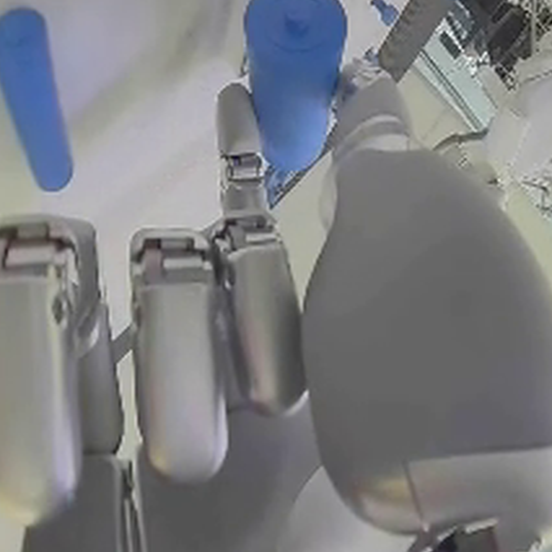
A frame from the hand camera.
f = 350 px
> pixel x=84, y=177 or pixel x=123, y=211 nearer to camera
pixel x=84, y=177
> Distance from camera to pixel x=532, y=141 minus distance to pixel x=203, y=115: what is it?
~0.093 meters
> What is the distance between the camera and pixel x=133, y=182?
~0.174 meters
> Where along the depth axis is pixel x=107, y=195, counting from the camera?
~0.163 meters
